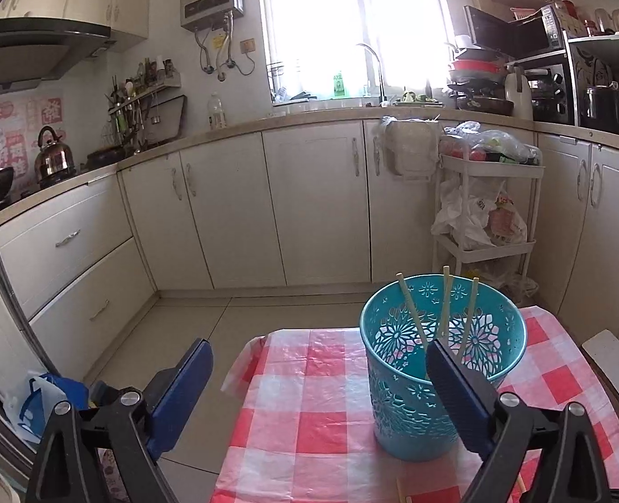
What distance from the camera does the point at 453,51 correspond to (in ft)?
3.459

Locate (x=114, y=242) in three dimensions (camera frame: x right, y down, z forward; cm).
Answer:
(-92.5, -5.3, 106.3)

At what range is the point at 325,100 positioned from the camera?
137.7 centimetres

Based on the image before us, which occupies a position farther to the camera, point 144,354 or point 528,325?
point 144,354

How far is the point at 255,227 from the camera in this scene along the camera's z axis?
113.4 cm

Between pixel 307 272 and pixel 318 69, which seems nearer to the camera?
pixel 307 272

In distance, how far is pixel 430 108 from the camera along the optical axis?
823 mm

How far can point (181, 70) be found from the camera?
1306 millimetres

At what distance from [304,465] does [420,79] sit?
5.501ft

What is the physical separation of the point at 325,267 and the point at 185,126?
1.215 meters

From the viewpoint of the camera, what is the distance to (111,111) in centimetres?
127.3

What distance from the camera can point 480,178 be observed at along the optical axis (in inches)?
27.89

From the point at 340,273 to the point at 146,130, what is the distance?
141.8cm

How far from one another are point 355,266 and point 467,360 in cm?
93.9

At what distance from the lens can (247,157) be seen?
101.0 centimetres

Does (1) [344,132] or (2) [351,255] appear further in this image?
(2) [351,255]

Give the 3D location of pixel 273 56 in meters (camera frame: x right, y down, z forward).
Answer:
(-0.219, -1.154, 1.314)

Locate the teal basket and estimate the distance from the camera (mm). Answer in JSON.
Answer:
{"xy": [413, 402], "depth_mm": 154}

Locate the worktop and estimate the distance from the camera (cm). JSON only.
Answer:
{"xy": [320, 439], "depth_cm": 25.1}
